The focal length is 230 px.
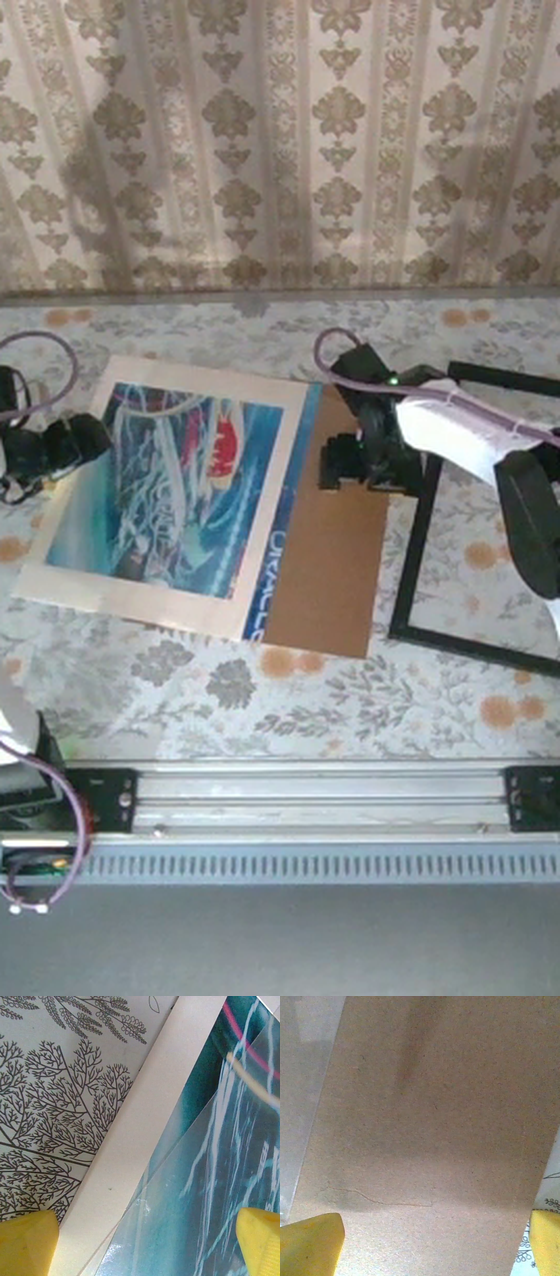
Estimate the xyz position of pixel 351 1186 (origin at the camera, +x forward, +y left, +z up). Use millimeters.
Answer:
(101, 30, -22)

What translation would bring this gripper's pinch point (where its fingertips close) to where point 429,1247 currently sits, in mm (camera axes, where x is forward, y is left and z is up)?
(9, 2, -15)

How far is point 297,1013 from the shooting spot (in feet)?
0.272

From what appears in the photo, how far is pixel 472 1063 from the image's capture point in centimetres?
7.6

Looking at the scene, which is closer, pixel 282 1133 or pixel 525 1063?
pixel 525 1063

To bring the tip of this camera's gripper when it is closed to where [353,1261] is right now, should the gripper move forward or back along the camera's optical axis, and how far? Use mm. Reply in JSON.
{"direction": "forward", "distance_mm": 20}

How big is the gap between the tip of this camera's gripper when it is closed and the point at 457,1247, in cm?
1.8

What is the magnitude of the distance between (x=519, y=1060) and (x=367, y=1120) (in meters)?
0.059

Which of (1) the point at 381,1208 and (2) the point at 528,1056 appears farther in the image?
(1) the point at 381,1208

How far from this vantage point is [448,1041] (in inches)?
2.98

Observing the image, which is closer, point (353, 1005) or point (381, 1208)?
point (353, 1005)

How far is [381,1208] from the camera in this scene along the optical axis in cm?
10.1

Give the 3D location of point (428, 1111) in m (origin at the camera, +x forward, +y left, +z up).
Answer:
(0.084, -0.003, 0.009)

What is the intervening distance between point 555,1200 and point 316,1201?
0.102m

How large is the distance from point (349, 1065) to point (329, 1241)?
0.065 m

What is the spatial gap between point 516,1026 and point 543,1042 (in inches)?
0.41

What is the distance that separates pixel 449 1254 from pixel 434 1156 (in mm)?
48

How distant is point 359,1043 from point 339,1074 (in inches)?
0.55

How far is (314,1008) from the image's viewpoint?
0.081 meters

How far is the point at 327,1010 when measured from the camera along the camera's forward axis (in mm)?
80

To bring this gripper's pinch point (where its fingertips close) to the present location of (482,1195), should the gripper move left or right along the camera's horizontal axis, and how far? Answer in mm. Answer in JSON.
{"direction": "right", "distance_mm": 19}

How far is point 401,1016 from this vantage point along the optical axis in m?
0.076

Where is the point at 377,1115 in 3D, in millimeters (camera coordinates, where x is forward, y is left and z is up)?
(88, 16, 8)

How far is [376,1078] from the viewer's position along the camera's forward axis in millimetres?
84

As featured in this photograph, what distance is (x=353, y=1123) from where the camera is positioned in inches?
3.60
